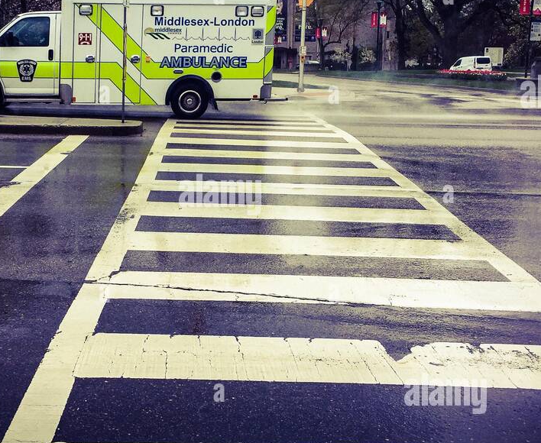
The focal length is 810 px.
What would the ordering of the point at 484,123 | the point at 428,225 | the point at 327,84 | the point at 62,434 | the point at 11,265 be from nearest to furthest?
the point at 62,434 < the point at 11,265 < the point at 428,225 < the point at 484,123 < the point at 327,84

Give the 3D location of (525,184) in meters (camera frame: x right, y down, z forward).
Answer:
(3.56, -0.52, 11.55)

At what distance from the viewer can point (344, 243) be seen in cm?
784

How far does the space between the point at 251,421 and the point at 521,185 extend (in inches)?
333

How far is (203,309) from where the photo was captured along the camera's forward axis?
18.7 ft

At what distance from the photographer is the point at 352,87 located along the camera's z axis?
133 ft

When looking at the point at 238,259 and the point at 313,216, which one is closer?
the point at 238,259

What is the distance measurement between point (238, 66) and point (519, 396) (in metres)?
15.2

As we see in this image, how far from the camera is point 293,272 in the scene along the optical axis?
22.2ft

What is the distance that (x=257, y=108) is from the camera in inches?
942

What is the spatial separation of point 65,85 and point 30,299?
13113 mm

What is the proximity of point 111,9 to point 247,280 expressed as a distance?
12.9m

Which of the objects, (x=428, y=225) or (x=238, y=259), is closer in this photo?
(x=238, y=259)

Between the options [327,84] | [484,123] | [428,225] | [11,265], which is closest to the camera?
[11,265]

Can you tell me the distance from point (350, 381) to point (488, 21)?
78.3m

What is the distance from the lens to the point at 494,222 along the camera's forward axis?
9.02 meters

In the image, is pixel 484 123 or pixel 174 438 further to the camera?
pixel 484 123

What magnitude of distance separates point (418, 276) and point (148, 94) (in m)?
13.2

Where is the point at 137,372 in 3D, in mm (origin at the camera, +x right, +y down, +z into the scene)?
(-748, 851, 4495)

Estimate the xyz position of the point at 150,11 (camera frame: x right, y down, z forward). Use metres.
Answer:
(-2.71, -4.75, 18.17)

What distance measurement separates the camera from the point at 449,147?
15462 millimetres

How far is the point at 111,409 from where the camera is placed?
4.03m

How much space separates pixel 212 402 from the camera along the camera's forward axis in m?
4.15
